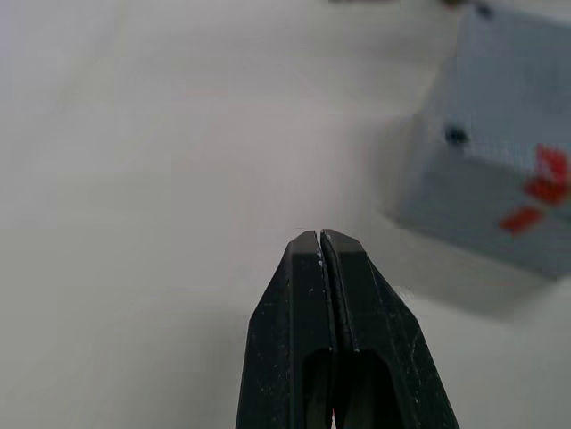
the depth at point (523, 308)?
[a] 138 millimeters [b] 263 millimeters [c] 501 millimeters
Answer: a
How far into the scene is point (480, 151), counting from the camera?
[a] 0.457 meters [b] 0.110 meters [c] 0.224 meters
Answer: b
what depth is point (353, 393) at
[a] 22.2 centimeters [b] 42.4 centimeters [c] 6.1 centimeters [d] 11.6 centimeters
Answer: c
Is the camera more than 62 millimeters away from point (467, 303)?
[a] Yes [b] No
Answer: a
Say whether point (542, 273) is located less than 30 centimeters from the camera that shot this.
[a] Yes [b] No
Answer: a
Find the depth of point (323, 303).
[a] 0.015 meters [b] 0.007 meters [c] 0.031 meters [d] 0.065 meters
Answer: d
